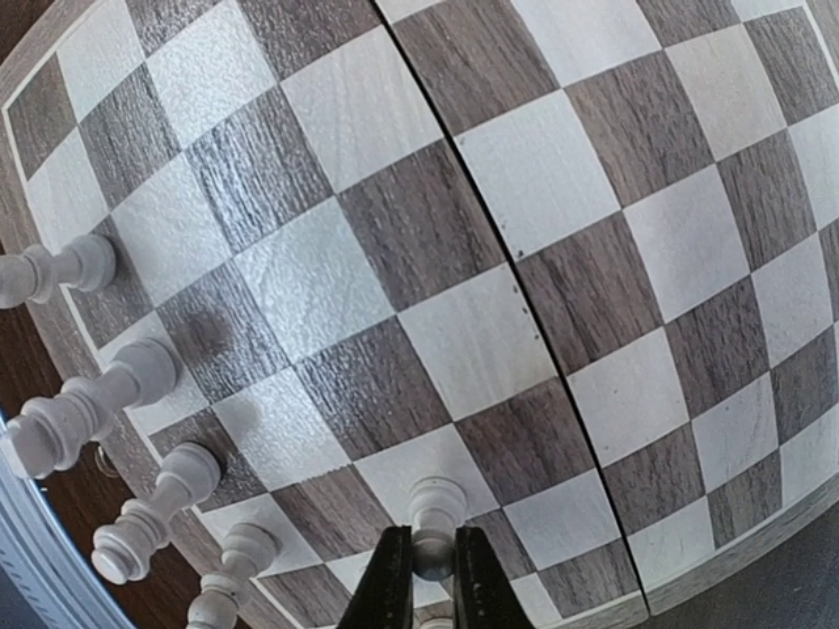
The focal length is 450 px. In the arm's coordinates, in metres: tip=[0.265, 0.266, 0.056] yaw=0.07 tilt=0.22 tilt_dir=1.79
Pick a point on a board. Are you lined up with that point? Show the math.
Board: at (395, 236)
Where the gripper would land: (433, 549)
Offset right in the picture ≈ -0.007 m
Offset up in the picture ≈ 0.069 m
Picture right, in the arm's axes = (cos(yaw), sin(yaw)) = (cos(0.07), sin(0.07)) = (0.998, 0.070)
Picture up, in the arm's axes = (-sin(yaw), cos(yaw)) = (-0.070, 0.998)
Move = offset right × picture right + offset up × picture up = -0.007 × (0.998, 0.070) + 0.069 × (-0.070, 0.998) = (-0.012, 0.068) m
New position = tip + move = (0.265, 0.266) + (-0.012, 0.068) = (0.253, 0.334) m
Length of the move = √((-0.012)² + 0.068²) = 0.069 m
Lined up (within 0.02 m)? 0.069 ≥ 0.02, so no
